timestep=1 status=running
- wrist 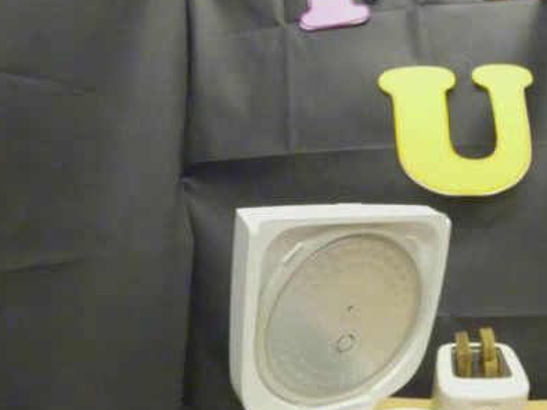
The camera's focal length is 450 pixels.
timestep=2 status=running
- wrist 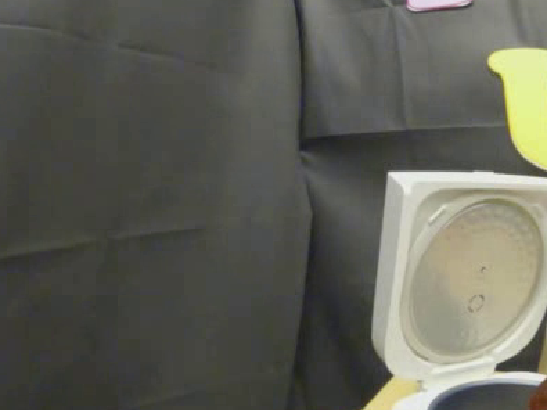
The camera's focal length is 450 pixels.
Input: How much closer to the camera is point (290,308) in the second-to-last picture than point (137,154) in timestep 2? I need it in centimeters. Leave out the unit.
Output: 38.4
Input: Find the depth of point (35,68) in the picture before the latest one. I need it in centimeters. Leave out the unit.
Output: 76.1
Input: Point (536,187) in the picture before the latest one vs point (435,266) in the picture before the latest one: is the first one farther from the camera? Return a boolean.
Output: True
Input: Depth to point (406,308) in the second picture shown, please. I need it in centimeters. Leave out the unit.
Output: 46.1
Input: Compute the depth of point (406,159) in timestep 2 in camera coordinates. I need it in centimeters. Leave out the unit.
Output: 106.6
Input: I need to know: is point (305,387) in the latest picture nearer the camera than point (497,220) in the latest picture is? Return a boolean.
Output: False
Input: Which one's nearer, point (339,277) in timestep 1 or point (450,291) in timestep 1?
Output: point (339,277) in timestep 1
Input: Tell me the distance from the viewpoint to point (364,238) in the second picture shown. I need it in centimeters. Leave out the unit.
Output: 111.4
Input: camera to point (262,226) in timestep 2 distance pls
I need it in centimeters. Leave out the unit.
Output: 109.0
